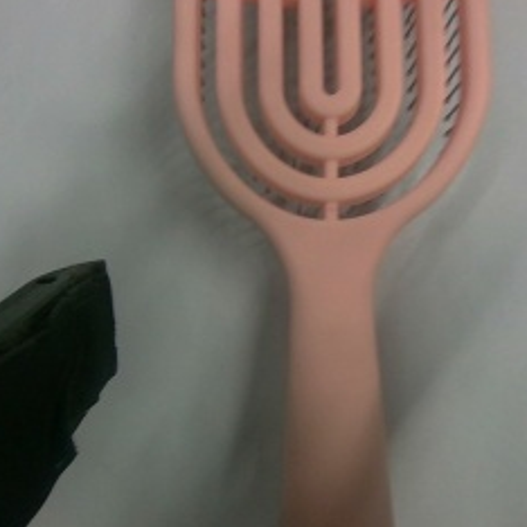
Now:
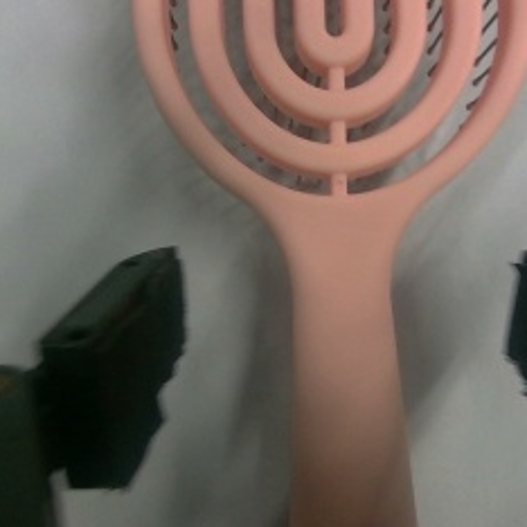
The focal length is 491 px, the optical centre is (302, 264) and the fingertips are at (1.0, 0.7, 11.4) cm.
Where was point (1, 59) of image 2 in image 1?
[57, 107]
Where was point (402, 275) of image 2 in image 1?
[388, 292]
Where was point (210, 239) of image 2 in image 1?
[224, 257]
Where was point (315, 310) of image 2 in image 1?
[307, 321]
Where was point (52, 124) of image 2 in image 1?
[95, 159]
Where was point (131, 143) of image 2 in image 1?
[160, 175]
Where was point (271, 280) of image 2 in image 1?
[276, 293]
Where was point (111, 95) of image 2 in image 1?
[146, 136]
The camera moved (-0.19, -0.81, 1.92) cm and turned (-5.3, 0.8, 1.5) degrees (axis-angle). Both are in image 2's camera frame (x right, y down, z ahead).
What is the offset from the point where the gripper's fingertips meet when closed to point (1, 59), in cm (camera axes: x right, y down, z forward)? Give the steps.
Same point in image 1: (57, 107)
Lens distortion: small
Corrected for the turn = (57, 107) rotated by (5.3, -0.8, -1.5) degrees = (35, 61)
Disparity in x = 35 - 1 = 34 px
Pixels from centre = 35 - 302 = -267 px
Depth = (focal length · move right - pixels from centre · move ahead) / disparity = (491 · (-0.19) - (-267) · 1.92) / 34 = (-93.29 - (-512.64)) / 34 = 419.35 / 34 = 12.3 cm
Right of the camera = (x - centre x) · depth / focal length = (1 - 302) · 12.3 / 491 = -7.5 cm
Down from the camera = (y - centre y) · depth / focal length = (59 - 264) · 12.3 / 491 = -5.1 cm
Offset = (right, down, depth) - fingertips = (-7.5, -5.1, 12.3) - (1.0, 0.7, 11.4) = (-8.5, -5.8, 0.9) cm
If I closed now, would that point be between the fingertips? no
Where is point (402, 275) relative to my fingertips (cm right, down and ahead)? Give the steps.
Same point in image 1: (388, 292)
Lens distortion: small
Corrected for the turn = (388, 292) rotated by (5.3, -0.8, -1.5) degrees = (381, 244)
Disparity in y = 244 - 275 = -31 px
Pixels from centre = 244 - 264 = -20 px
Depth = (focal length · move down - pixels from centre · move ahead) / disparity = (491 · (-0.81) - (-20) · 1.92) / (-31) = (-397.71 - (-38.4)) / (-31) = -359.31 / (-31) = 11.6 cm
Right of the camera = (x - centre x) · depth / focal length = (402 - 302) · 11.6 / 491 = 2.4 cm
Down from the camera = (y - centre y) · depth / focal length = (275 - 264) · 11.6 / 491 = 0.3 cm
Offset = (right, down, depth) - fingertips = (2.4, 0.3, 11.6) - (1.0, 0.7, 11.4) = (1.4, -0.4, 0.2) cm
If I closed now, would that point be between the fingertips? yes
